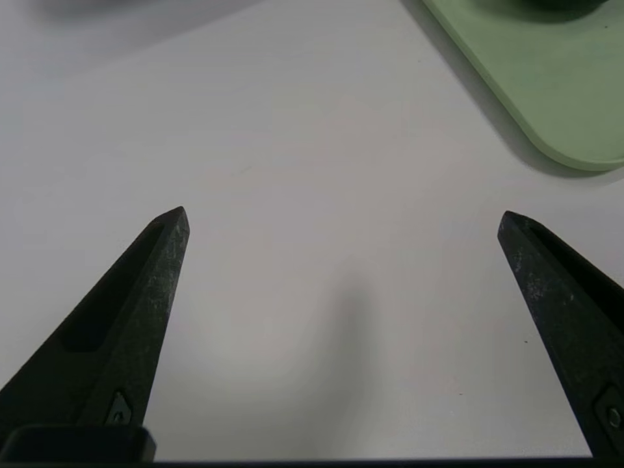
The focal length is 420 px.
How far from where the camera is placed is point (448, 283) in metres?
0.203

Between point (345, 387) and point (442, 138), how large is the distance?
0.144 meters

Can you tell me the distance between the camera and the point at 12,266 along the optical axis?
0.787ft

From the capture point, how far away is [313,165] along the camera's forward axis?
0.786ft

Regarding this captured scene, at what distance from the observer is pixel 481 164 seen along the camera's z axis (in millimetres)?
226

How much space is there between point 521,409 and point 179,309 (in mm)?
167

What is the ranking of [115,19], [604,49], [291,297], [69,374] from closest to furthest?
[69,374]
[291,297]
[604,49]
[115,19]

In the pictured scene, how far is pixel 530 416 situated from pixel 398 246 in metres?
0.095

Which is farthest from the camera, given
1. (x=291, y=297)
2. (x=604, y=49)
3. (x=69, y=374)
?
(x=604, y=49)

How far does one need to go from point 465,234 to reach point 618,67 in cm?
13.8

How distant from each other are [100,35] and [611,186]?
0.345 meters

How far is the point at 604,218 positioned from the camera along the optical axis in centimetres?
20.5

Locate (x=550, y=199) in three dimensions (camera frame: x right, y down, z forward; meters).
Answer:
(0.122, -0.018, 0.213)

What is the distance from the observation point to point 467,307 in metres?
0.198

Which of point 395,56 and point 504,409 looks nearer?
point 504,409

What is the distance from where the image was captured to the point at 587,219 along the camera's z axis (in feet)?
0.677

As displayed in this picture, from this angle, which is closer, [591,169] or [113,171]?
[591,169]

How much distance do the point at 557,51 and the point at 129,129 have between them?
26.6 cm

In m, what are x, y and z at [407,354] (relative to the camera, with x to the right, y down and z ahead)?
(0.044, 0.056, 0.193)

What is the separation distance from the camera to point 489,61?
24.8 centimetres

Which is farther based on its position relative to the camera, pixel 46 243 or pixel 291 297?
pixel 46 243

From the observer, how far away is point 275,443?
18.6 cm

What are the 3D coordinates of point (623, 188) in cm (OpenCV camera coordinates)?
(15.8, -2.3, 21.0)
